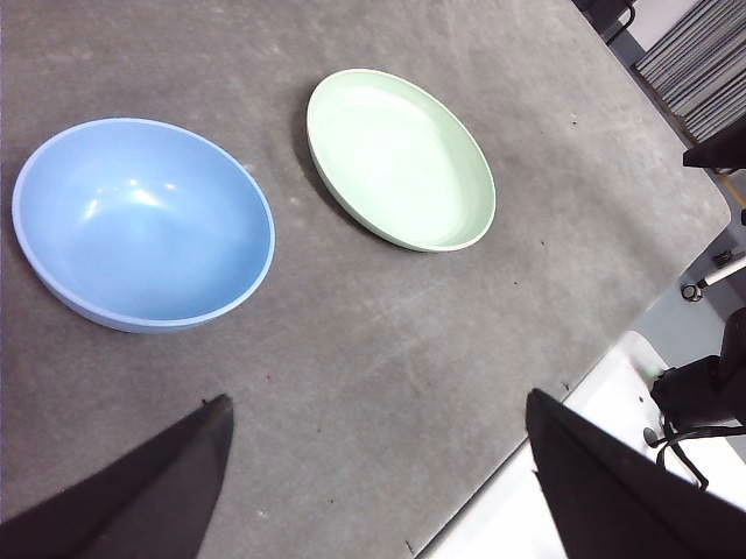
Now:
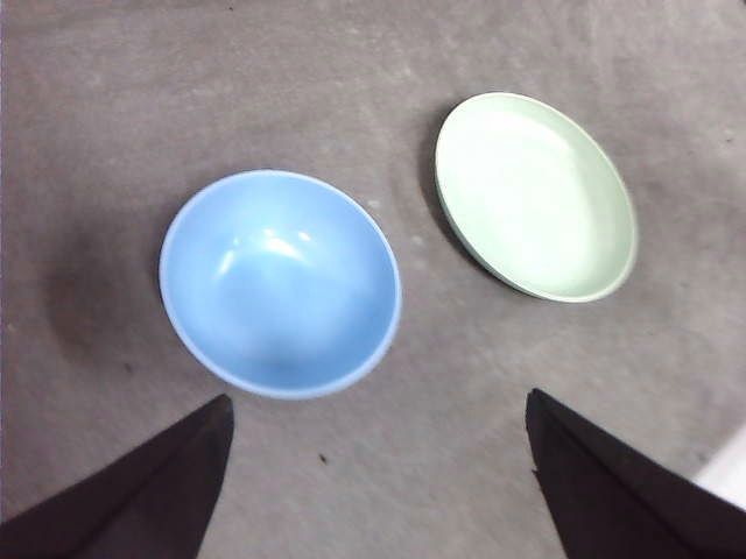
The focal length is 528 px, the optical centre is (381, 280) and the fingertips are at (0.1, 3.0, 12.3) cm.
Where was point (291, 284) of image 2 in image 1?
[162, 235]
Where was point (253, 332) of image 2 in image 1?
[122, 280]
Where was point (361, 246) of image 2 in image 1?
[236, 196]
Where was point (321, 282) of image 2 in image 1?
[194, 233]
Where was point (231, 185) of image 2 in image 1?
[90, 131]
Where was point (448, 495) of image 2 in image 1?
[335, 429]
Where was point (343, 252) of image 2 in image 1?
[216, 202]
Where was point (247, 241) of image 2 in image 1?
[113, 192]
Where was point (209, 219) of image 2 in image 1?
[66, 165]
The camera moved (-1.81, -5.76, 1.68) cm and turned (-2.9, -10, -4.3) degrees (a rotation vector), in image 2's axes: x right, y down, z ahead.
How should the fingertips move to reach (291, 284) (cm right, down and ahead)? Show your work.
Match in image 1: (162, 235)
Lens distortion: small
Corrected for the turn = (162, 235) rotated by (2.9, 10, 4.3) degrees = (267, 199)
Shift in y = 199 - 284 = -85 px
Pixels from centre = 199 - 280 = -81 px
Depth = (focal length * move down - pixels from centre * move ahead) / shift = (528 * (-5.76) - (-81) * 1.68) / (-85) = (-3041.28 - (-136.08)) / (-85) = -2905.2 / (-85) = 34.2 cm
Right of the camera = (x - centre x) * depth / focal length = (291 - 381) * 34.2 / 528 = -5.8 cm
Down from the camera = (y - centre y) * depth / focal length = (284 - 280) * 34.2 / 528 = 0.3 cm
From the fingertips = (right, down, depth) - fingertips = (-5.8, 0.3, 34.2) - (0.1, 3.0, 12.3) = (-5.9, -2.7, 21.9) cm
Would closing now pinch that exact spot? no
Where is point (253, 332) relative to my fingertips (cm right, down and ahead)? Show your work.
Match in image 1: (122, 280)
Lens distortion: small
Corrected for the turn = (122, 280) rotated by (2.9, 10, 4.3) degrees = (229, 239)
Shift in y = 239 - 332 = -93 px
Pixels from centre = 239 - 280 = -41 px
Depth = (focal length * move down - pixels from centre * move ahead) / shift = (528 * (-5.76) - (-41) * 1.68) / (-93) = (-3041.28 - (-68.88)) / (-93) = -2972.4 / (-93) = 32.0 cm
Right of the camera = (x - centre x) * depth / focal length = (253 - 381) * 32.0 / 528 = -7.8 cm
Down from the camera = (y - centre y) * depth / focal length = (332 - 280) * 32.0 / 528 = 3.2 cm
From the fingertips = (right, down, depth) - fingertips = (-7.8, 3.2, 32.0) - (0.1, 3.0, 12.3) = (-7.9, 0.2, 19.7) cm
Would closing now pinch that exact spot? no
